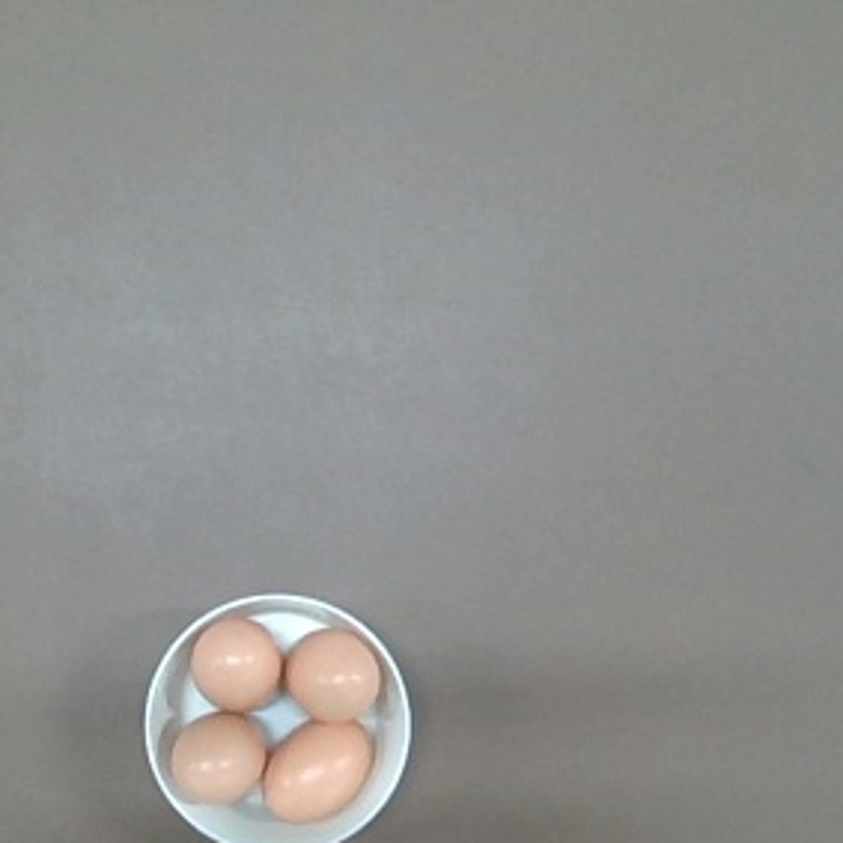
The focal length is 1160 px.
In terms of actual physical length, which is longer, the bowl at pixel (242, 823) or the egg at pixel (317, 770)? the bowl
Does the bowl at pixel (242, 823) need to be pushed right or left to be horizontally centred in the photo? right
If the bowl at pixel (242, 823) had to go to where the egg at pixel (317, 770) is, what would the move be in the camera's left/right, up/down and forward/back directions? right 3.3 centimeters, then up 2.7 centimeters, then back 1.6 centimeters
